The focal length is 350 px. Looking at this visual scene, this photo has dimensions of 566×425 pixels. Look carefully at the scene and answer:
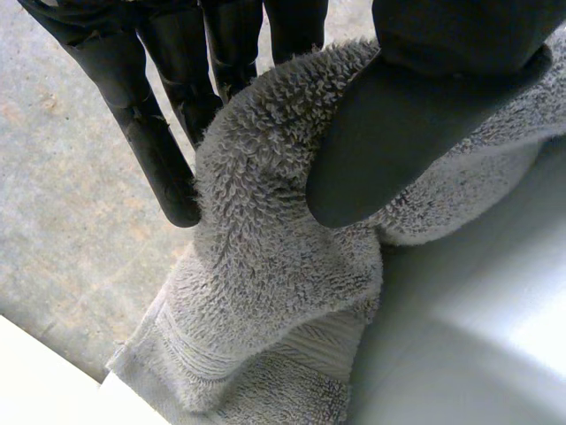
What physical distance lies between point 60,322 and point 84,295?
64mm

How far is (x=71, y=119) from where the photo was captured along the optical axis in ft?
2.00

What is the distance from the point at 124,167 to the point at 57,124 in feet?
0.42

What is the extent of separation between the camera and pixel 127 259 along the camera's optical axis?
0.66 m

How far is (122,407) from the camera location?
459mm

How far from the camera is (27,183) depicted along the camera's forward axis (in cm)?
59.9

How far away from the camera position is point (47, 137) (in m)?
0.60

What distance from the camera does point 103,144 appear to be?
628mm

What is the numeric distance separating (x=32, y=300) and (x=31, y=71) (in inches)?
15.74

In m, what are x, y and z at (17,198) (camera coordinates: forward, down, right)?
(0.596, -0.029, -0.462)

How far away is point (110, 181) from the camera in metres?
0.64

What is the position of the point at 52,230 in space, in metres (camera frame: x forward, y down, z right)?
(0.617, 0.027, -0.414)

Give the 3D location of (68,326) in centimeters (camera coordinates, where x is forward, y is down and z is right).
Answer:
(63.9, 20.6, -40.0)

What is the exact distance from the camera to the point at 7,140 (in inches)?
22.96

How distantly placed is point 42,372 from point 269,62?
2.275 feet

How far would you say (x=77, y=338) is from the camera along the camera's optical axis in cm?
64.6

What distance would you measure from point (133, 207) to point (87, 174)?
9.7cm

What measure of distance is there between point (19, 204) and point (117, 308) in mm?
250
